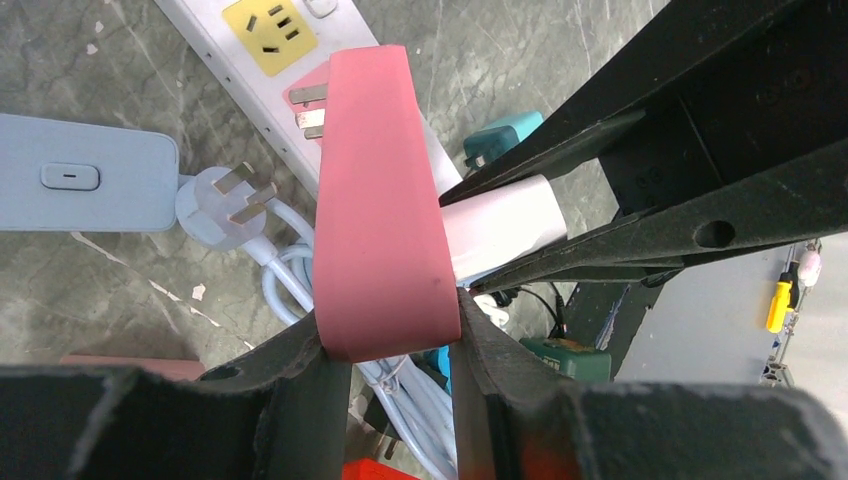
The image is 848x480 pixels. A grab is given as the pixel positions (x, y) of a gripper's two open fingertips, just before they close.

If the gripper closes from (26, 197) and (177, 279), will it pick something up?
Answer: No

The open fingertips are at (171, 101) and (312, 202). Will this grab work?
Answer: No

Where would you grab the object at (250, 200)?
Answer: [[212, 144], [222, 269]]

